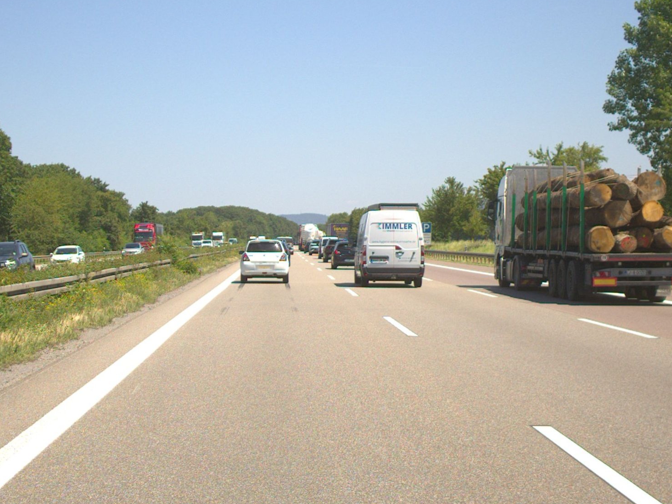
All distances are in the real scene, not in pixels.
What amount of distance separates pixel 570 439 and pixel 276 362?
7539 millimetres

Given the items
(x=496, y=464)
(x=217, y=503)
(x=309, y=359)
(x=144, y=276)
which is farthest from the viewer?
(x=144, y=276)

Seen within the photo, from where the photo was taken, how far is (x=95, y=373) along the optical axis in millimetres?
17495

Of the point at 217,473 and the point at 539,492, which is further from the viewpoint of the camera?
the point at 217,473

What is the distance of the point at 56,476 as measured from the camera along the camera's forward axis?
392 inches

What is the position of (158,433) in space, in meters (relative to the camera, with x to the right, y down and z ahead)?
(-1.39, 1.41, 12.16)

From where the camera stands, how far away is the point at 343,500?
9.13m

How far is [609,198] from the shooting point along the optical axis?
37143 mm

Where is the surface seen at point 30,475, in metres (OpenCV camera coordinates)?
(-1.95, 1.42, 9.94)

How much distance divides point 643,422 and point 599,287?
990 inches

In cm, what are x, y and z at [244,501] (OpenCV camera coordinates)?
(-53, 143, 902)

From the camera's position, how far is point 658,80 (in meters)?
71.8

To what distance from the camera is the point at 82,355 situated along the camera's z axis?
784 inches

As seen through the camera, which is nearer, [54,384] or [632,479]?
[632,479]

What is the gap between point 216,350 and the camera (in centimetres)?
2094

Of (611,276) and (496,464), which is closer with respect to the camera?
(496,464)

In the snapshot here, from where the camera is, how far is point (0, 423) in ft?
41.4

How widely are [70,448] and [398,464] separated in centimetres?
243

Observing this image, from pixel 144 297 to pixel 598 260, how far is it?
11063 mm

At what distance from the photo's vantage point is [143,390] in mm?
15601

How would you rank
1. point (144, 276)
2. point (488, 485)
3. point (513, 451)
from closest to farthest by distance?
point (488, 485) → point (513, 451) → point (144, 276)

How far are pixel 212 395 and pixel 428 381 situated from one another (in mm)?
2641

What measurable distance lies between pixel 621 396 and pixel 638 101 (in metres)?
60.2
